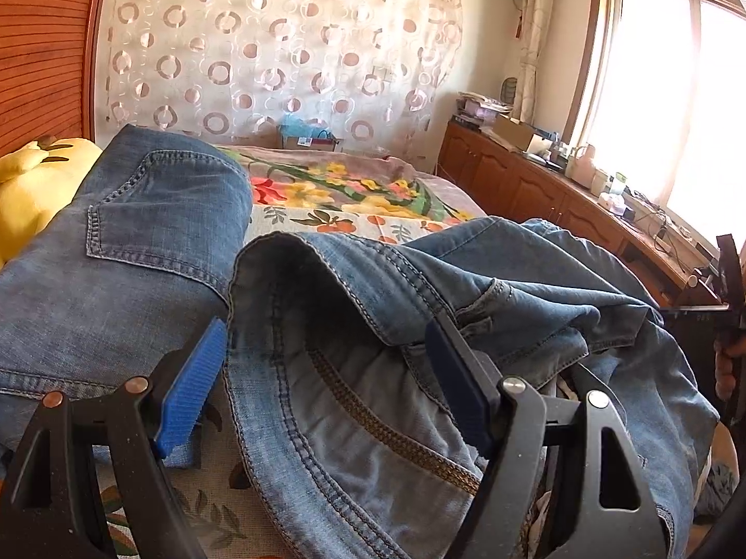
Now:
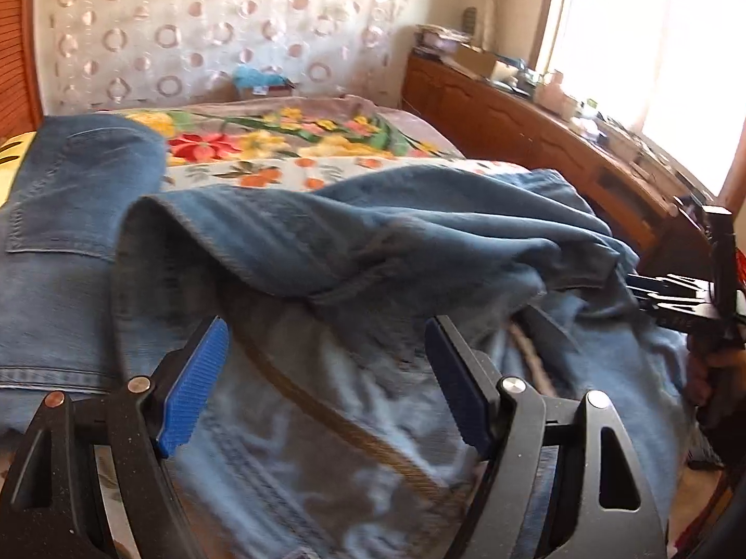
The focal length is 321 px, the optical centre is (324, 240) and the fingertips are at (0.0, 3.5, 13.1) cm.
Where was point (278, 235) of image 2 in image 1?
[402, 289]
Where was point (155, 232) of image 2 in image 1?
[273, 269]
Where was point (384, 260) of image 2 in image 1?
[478, 319]
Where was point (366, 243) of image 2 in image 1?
[470, 303]
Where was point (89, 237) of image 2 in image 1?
[191, 260]
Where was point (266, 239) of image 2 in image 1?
[392, 291]
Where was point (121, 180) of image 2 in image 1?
[213, 208]
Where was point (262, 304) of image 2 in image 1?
[358, 351]
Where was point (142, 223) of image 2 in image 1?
[263, 259]
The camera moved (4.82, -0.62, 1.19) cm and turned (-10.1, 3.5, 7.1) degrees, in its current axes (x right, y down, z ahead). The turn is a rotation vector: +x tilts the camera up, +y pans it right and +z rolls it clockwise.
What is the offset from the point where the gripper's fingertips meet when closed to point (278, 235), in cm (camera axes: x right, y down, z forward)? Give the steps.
Same point in image 1: (402, 289)
Lens distortion: small
Corrected for the turn = (402, 289) rotated by (10.1, -3.5, -7.1) degrees = (383, 223)
Disparity in x = 383 - 278 = 105 px
Pixels from centre = 383 - 324 = 59 px
Depth = (focal length * move right - pixels from centre * move ahead) / disparity = (321 * 4.82 - 59 * 1.19) / 105 = (1547.22 - 70.21) / 105 = 1477.01 / 105 = 14.1 cm
Right of the camera = (x - centre x) * depth / focal length = (278 - 324) * 14.1 / 321 = -2.0 cm
Down from the camera = (y - centre y) * depth / focal length = (235 - 240) * 14.1 / 321 = -0.2 cm
From the fingertips = (right, down, depth) - fingertips = (-2.0, -0.2, 14.1) - (0.0, 3.5, 13.1) = (-2.0, -3.7, 1.0) cm
Would closing now pinch that exact spot? no
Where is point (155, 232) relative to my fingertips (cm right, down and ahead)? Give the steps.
Same point in image 1: (273, 269)
Lens distortion: too large to triangulate
Estimated depth ~ 14.6 cm
Right of the camera ~ -8.5 cm
Down from the camera ~ -0.4 cm
From the fingertips = (right, down, depth) - fingertips = (-8.5, -0.4, 14.6) - (0.0, 3.5, 13.1) = (-8.5, -3.9, 1.5) cm
Would closing now pinch that exact spot? no
